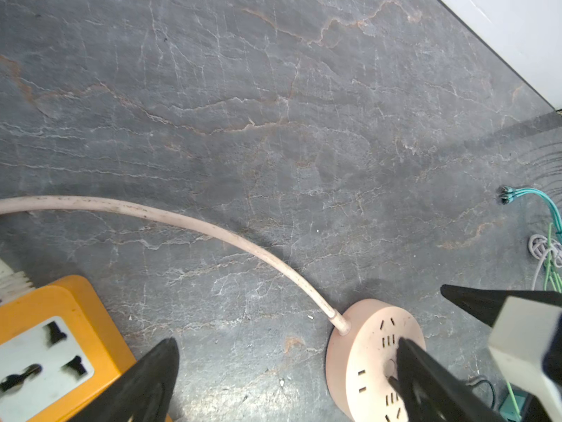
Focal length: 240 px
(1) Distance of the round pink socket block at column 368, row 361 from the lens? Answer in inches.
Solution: 7.7 in from the camera.
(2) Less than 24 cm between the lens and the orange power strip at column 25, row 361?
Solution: yes
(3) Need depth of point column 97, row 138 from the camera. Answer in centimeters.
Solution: I'd estimate 15.5 cm.
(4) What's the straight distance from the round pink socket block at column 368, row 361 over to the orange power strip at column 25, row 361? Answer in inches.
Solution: I'd say 8.5 in.
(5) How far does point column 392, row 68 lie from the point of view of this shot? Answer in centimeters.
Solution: Point column 392, row 68 sits about 28.1 cm away.
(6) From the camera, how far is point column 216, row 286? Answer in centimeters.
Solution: It's roughly 17.7 cm from the lens.
